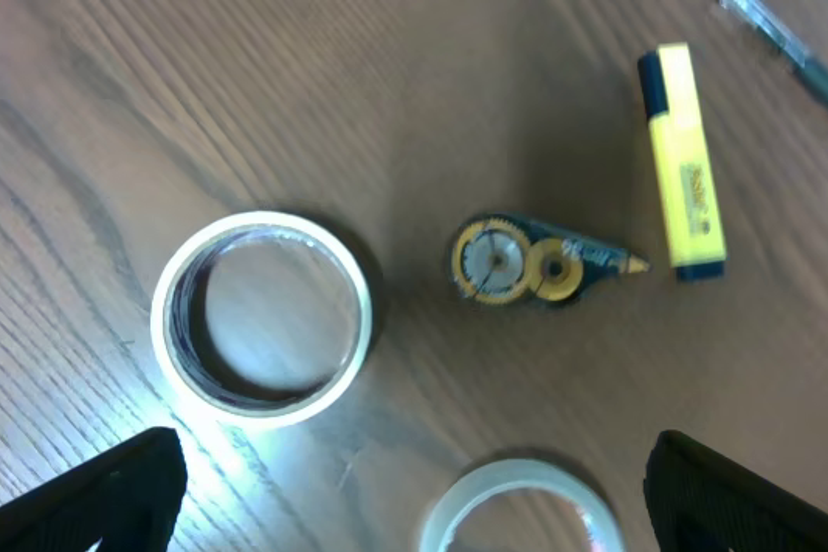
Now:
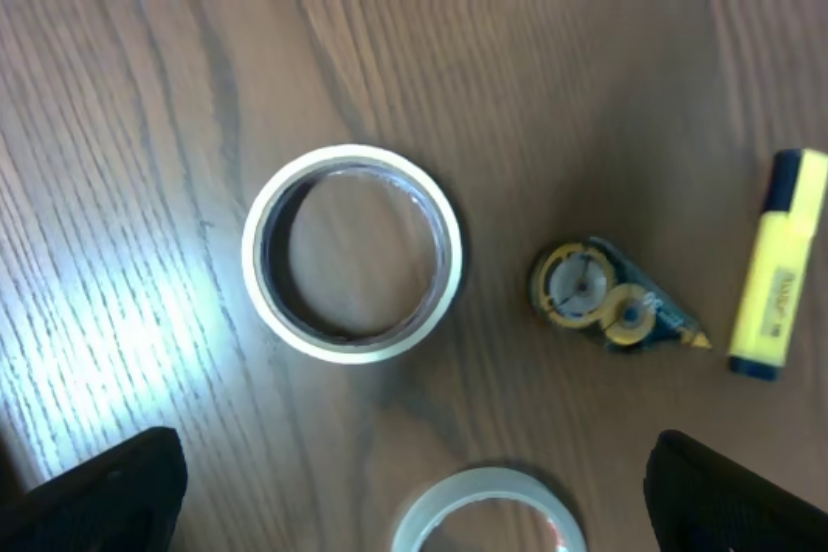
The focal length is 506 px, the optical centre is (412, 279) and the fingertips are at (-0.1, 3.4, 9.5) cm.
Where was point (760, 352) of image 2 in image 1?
[699, 253]
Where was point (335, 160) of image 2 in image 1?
[212, 239]
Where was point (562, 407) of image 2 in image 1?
[529, 380]
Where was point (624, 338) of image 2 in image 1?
[559, 293]
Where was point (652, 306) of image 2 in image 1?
[572, 252]
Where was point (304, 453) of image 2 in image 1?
[298, 520]
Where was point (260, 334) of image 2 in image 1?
[216, 425]
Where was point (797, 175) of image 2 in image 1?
[662, 74]
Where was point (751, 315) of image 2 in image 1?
[676, 221]
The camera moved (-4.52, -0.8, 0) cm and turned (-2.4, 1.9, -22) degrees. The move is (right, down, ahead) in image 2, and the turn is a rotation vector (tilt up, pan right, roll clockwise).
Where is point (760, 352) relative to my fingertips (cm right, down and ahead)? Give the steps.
Match in image 1: (699, 253)
Lens distortion: small
Without the rotation = (699, 253) rotated by (2.4, -1.9, 22) degrees = (670, 337)
Disparity in x = 670 − 760 = -90 px
Pixels from centre = 670 − 412 = 258 px
Depth = (focal length × move right − pixels from centre × move ahead) ÷ disparity = (506 × (-4.52) − 258 × 0) ÷ (-90) = (-2287.12 − 0) ÷ (-90) = -2287.12 ÷ (-90) = 25.4 cm
Right of the camera ≈ 17.7 cm
Down from the camera ≈ 3.7 cm
From the fingertips = (right, down, depth) − fingertips = (17.7, 3.7, 25.4) − (-0.1, 3.4, 9.5) = (17.8, 0.3, 15.9) cm
Between the fingers? no
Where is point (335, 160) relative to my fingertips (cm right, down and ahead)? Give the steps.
Match in image 1: (212, 239)
Lens distortion: small
Without the rotation = (212, 239) rotated by (2.4, -1.9, 22) degrees = (226, 141)
Disparity in x = 226 − 335 = -109 px
Pixels from centre = 226 − 412 = -186 px
Depth = (focal length × move right − pixels from centre × move ahead) ÷ disparity = (506 × (-4.52) − (-186) × 0) ÷ (-109) = (-2287.12 − 0) ÷ (-109) = -2287.12 ÷ (-109) = 21.0 cm
Right of the camera = (x − centre x) × depth ÷ focal length = (335 − 412) × 21.0 ÷ 506 = -3.2 cm
Down from the camera = (y − centre y) × depth ÷ focal length = (160 − 279) × 21.0 ÷ 506 = -4.9 cm
From the fingertips = (right, down, depth) − fingertips = (-3.2, -4.9, 21.0) − (-0.1, 3.4, 9.5) = (-3.1, -8.3, 11.5) cm
Between the fingers? no
